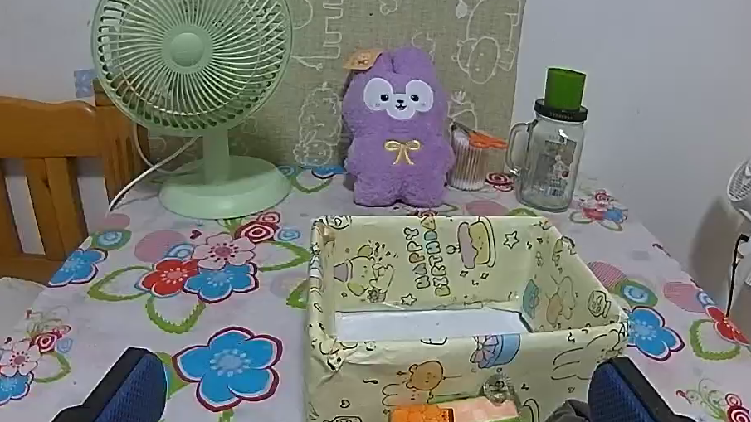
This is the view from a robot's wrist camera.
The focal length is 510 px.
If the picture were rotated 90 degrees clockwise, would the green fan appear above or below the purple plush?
above

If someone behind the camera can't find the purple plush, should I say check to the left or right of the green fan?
right

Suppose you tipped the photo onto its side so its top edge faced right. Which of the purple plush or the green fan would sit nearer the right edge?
the green fan

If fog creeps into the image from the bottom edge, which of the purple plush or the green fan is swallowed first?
the purple plush

